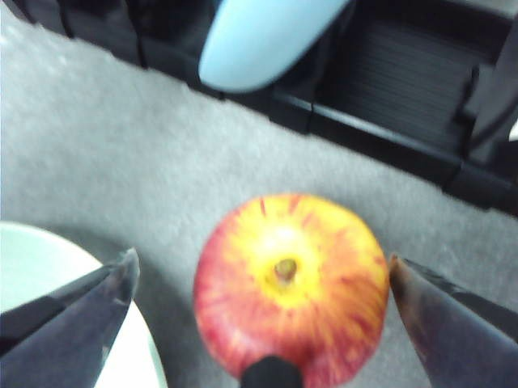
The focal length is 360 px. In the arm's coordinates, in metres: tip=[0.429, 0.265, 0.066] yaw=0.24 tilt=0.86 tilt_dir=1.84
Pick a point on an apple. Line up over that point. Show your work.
Apple: at (291, 286)
Where the gripper would land: (265, 263)
Offset right in the image ≈ 0.008 m
Offset up in the image ≈ -0.012 m
Image right, in the arm's axes = (cos(yaw), sin(yaw)) = (cos(0.24), sin(0.24)) = (0.971, 0.238)
Image up, in the arm's axes = (-sin(yaw), cos(yaw)) = (-0.238, 0.971)
Move = offset right · image right + offset up · image up = 0.008 · (0.971, 0.238) + (-0.012) · (-0.238, 0.971) = (0.011, -0.010) m
Goal = tip + move = (0.429, 0.265) + (0.011, -0.010) = (0.440, 0.255) m
Distance to move = √(0.011² + (-0.010)²) = 0.015 m
Lined up before moving (within 0.02 m)? 0.015 < 0.02, so yes
